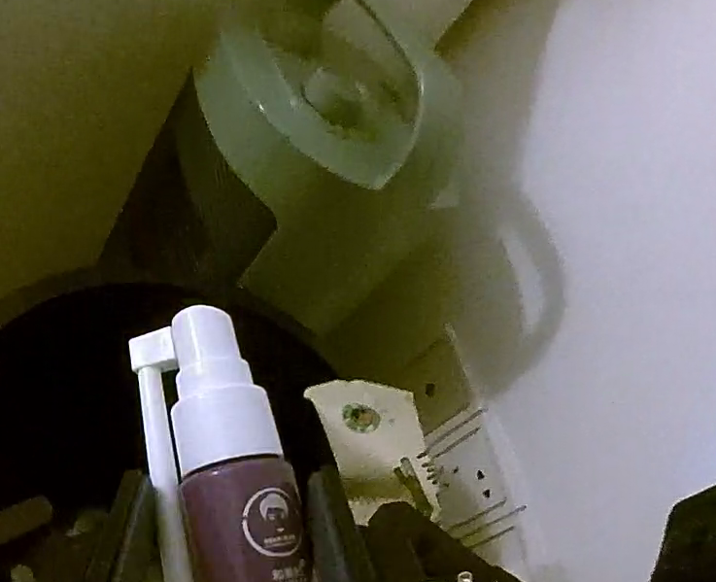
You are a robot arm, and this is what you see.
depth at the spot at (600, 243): 45 centimeters.
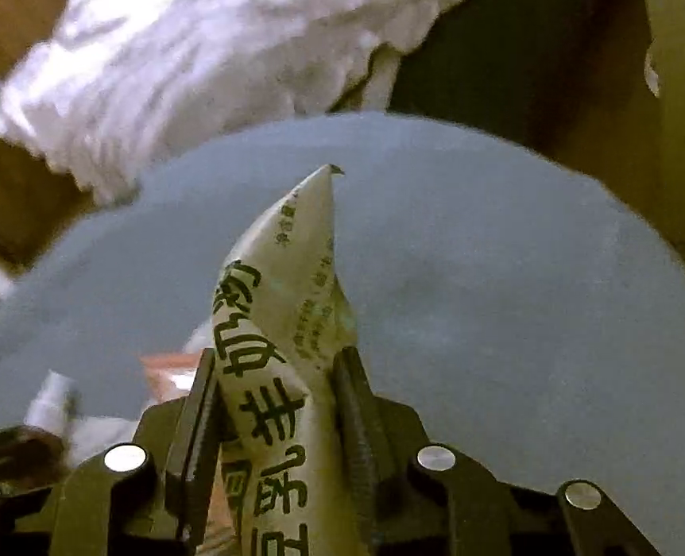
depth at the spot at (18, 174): 172 centimeters.
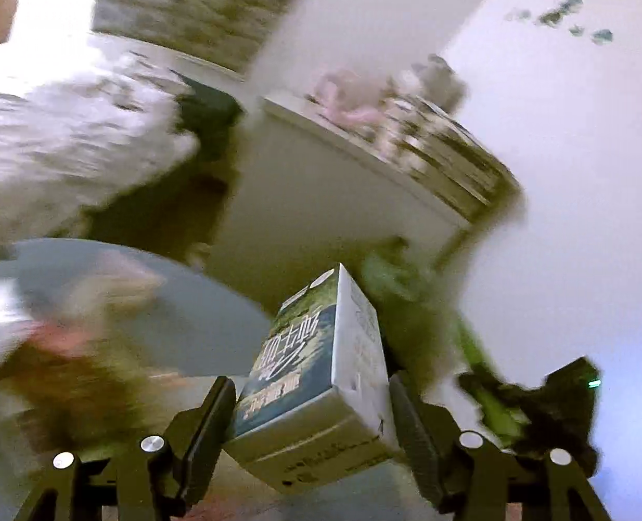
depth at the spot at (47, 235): 42 centimeters.
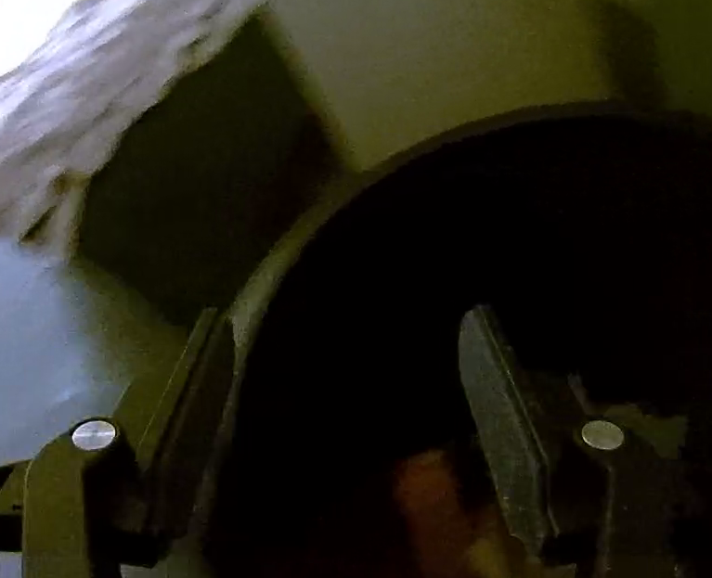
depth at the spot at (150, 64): 78 centimeters.
